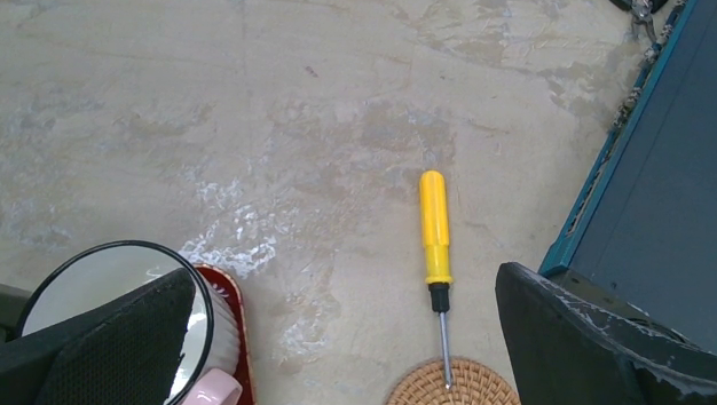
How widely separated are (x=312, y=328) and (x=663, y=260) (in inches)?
9.14

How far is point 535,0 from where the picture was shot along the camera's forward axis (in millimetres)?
418

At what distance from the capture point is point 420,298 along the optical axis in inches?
13.35

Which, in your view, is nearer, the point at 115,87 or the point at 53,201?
the point at 53,201

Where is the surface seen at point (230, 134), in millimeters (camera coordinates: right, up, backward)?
(-96, 51, -372)

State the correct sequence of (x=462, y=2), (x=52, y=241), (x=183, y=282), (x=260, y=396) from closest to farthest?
(x=183, y=282) < (x=260, y=396) < (x=52, y=241) < (x=462, y=2)

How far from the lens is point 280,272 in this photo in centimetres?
34.2

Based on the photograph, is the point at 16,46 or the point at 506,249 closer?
the point at 506,249

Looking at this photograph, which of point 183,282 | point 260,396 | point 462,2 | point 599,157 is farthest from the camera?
point 462,2

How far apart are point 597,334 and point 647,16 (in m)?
0.423

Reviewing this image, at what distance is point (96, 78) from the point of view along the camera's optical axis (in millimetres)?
383

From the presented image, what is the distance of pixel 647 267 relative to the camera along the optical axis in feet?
1.004

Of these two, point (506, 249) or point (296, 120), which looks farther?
point (296, 120)

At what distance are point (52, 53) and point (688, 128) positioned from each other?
0.482 meters

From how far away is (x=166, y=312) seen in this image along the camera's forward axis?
12.8 cm

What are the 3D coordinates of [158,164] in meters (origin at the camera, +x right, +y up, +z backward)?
(-0.146, 0.028, -0.363)

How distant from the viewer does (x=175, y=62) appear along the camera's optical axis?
389 millimetres

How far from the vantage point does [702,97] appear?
34.6cm

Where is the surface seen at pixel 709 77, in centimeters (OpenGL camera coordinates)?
(26.0, 9.3, -35.1)

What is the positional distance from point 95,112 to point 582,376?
0.385 metres

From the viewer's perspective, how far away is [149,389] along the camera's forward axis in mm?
118

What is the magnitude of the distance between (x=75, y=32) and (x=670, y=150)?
0.459m

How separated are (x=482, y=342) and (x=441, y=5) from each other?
27.6 cm
